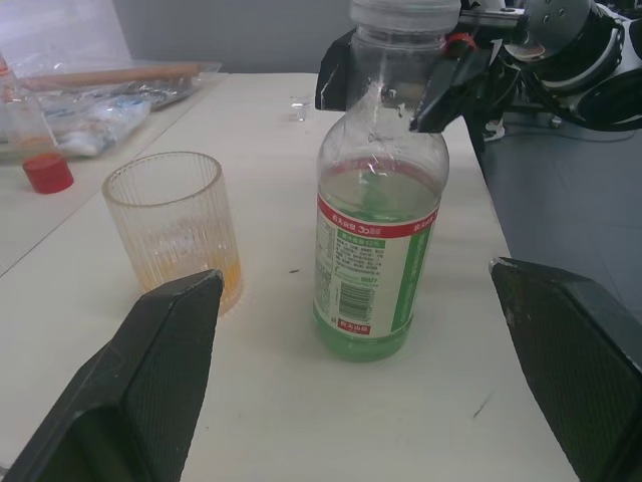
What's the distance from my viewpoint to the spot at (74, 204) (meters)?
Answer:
The camera is 0.387 m from the spot at (74, 204).
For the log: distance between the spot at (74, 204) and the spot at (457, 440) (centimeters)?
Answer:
Somewhere around 39.1 cm.
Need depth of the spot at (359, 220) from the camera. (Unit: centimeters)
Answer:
About 18.2 cm.
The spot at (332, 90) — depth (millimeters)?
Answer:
The depth is 182 mm.
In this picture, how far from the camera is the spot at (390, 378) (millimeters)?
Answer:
225 mm or so.
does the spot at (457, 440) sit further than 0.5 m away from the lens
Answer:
No.
